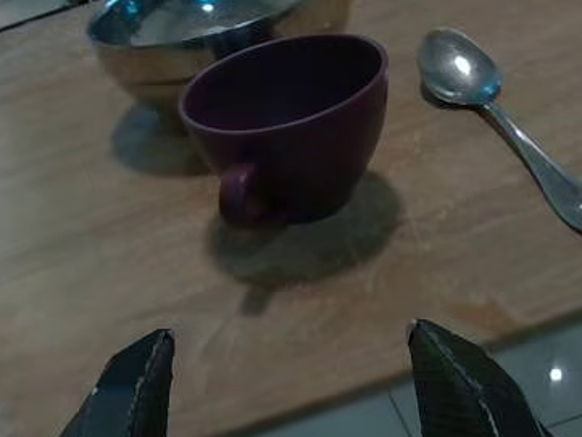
the point at <255, 320> distance from lens:
11 in.
the point at <73, 294>–the point at <537, 213> distance:
9 in.
lens-to-point at <537, 213> distance:
12 in.
farther one between the point at <84, 155> and the point at <428, 176>:
The point at <84, 155>.
